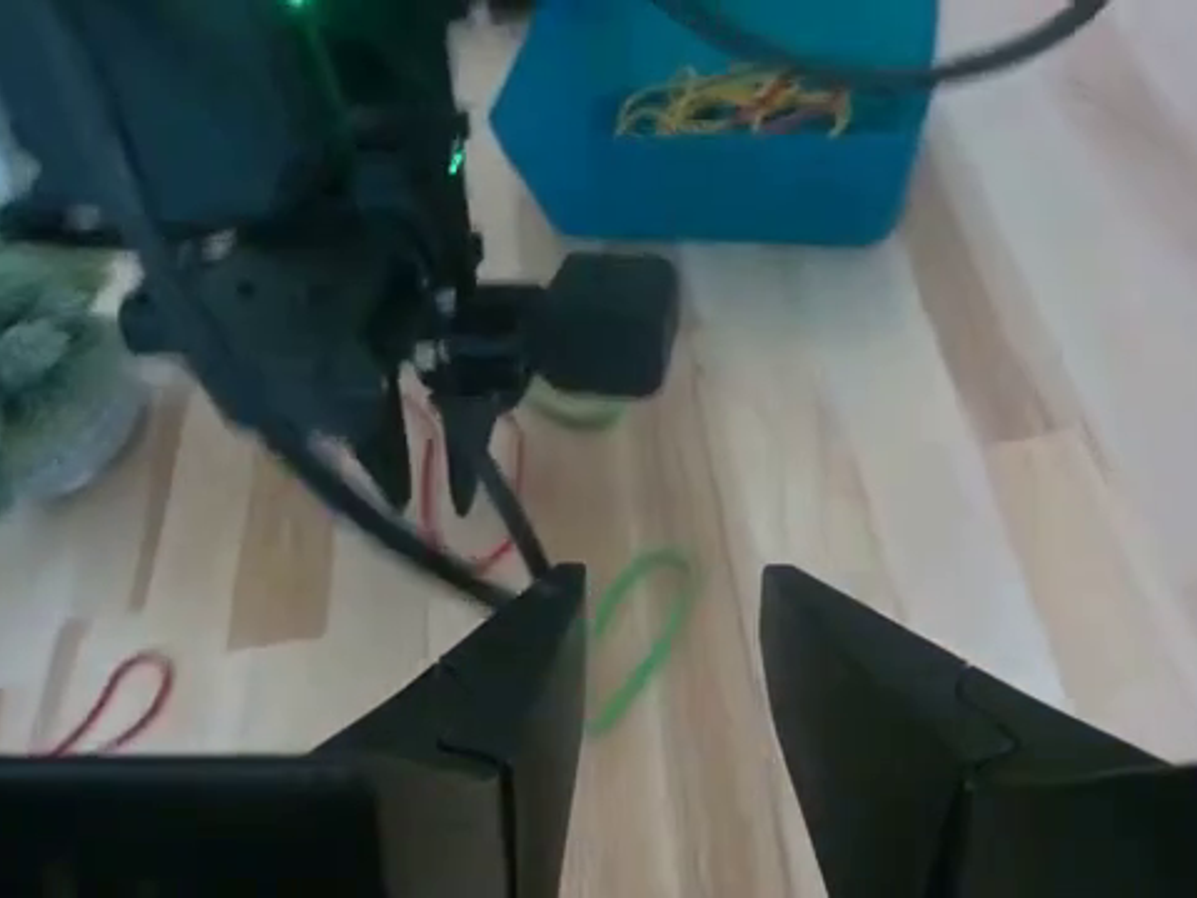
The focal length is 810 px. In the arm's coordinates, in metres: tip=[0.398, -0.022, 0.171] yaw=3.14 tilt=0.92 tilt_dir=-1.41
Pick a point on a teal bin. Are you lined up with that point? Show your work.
Teal bin: at (771, 188)
Where the gripper would land if lowered straight down: (753, 798)
Gap right in the image ≈ 0.032 m
Gap up in the image ≈ 0.230 m
Image right, in the arm's axes = (cos(yaw), sin(yaw)) = (cos(3.14), sin(3.14)) = (-1.000, 0.002)
Image up, in the arm's axes = (-sin(yaw), cos(yaw)) = (-0.002, -1.000)
Move = gap right × image right + gap up × image up = 0.032 × (-1.000, 0.002) + 0.230 × (-0.002, -1.000) = (-0.032, -0.230) m
Goal = tip + move = (0.398, -0.022) + (-0.032, -0.230) = (0.366, -0.252) m
Distance to move = √((-0.032)² + (-0.230)²) = 0.232 m
Lined up (within 0.02 m)? 0.232 ≥ 0.02, so no
